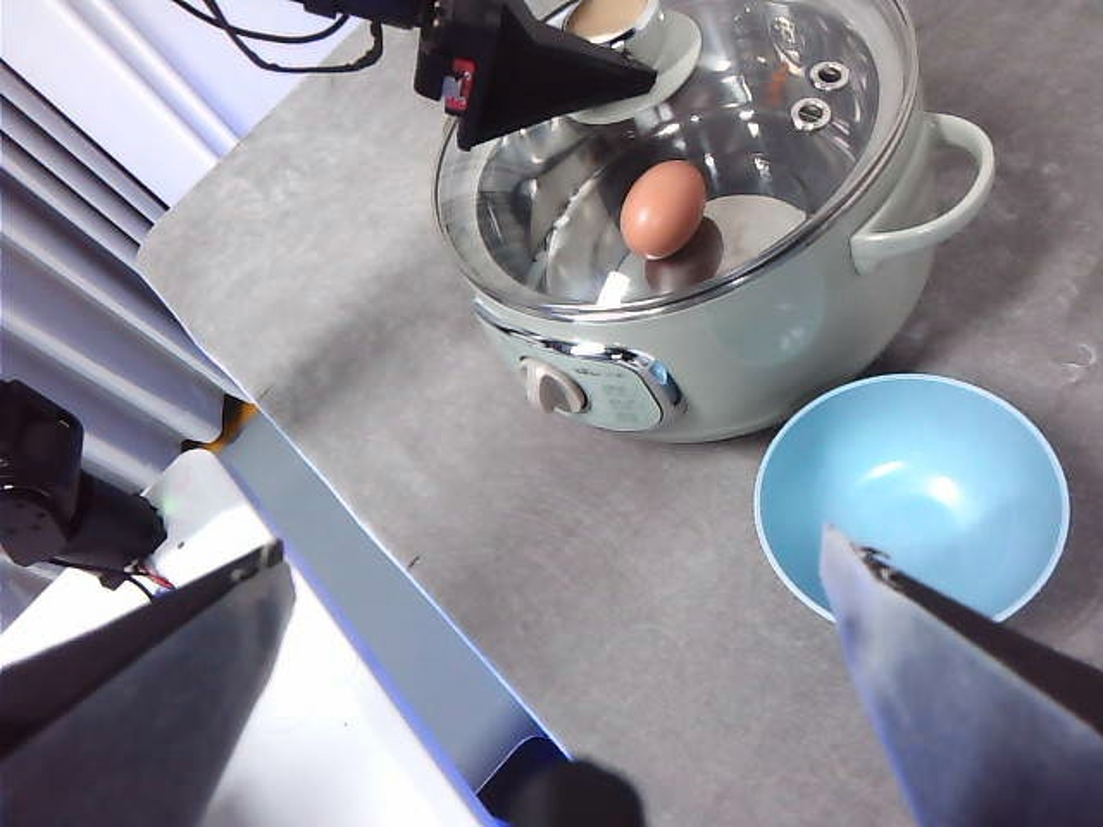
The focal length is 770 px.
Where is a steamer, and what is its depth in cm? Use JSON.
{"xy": [776, 343], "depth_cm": 34.5}
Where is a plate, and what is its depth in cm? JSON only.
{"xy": [914, 493], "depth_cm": 37.0}
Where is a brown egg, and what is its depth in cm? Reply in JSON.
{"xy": [662, 207], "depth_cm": 41.9}
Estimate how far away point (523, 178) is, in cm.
44.8
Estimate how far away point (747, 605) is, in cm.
38.4
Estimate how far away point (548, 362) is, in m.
0.372
